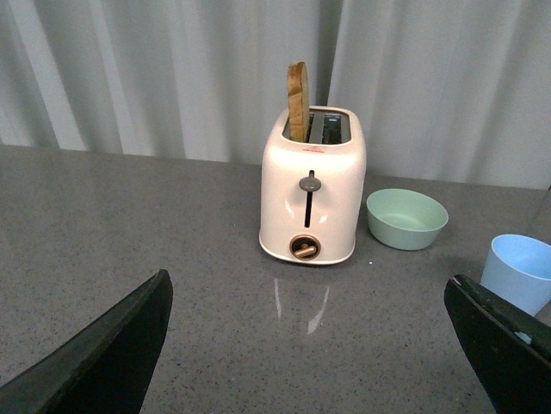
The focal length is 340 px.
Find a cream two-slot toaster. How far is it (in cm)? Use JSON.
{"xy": [312, 178], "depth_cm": 37.0}
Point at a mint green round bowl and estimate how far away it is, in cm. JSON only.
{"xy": [406, 220], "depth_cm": 56.2}
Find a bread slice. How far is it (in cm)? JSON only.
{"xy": [297, 77], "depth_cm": 41.4}
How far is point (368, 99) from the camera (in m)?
0.636
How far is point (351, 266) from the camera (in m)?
0.467
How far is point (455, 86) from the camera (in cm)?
60.2
